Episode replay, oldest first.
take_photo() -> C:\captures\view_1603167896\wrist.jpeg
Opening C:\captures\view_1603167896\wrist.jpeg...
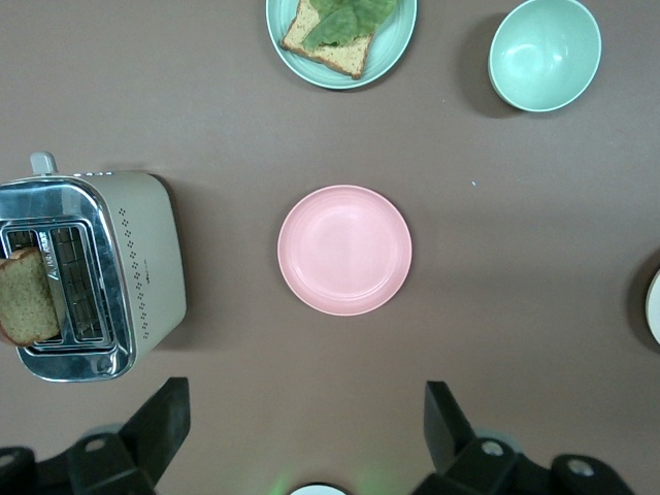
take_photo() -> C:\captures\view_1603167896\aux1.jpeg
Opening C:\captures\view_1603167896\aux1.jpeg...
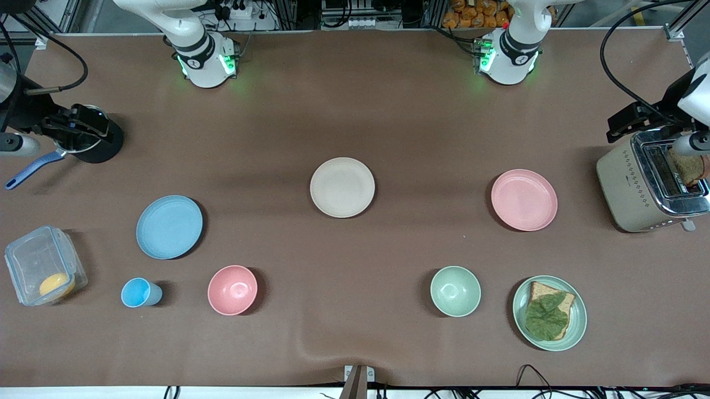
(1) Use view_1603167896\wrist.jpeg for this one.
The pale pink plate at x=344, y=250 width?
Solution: 20.1 cm.
